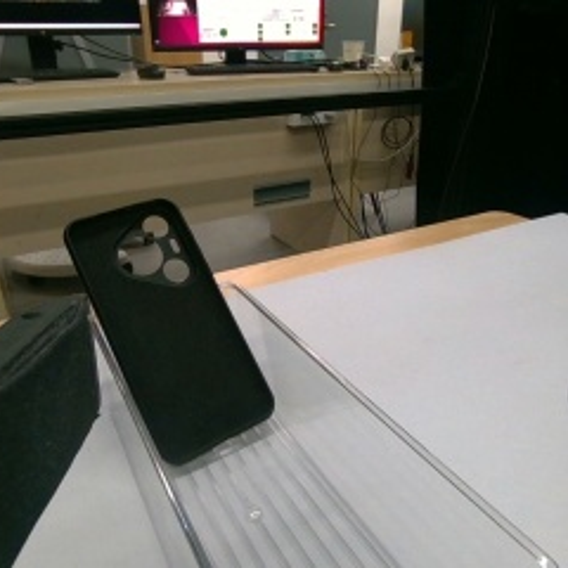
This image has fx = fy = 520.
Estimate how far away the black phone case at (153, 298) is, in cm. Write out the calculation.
Actual span: about 16.4 cm
Opposite edges: (110, 212), (223, 438)
Span in pixels = sqrt((223 - 110)^2 + (438 - 212)^2) = 253 px
Distance = focal length * actual span / span in pixels = 520 * 16.4 / 253 = 33.7 cm
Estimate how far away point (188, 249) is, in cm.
35.1
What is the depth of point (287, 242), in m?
2.25
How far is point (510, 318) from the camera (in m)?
0.45
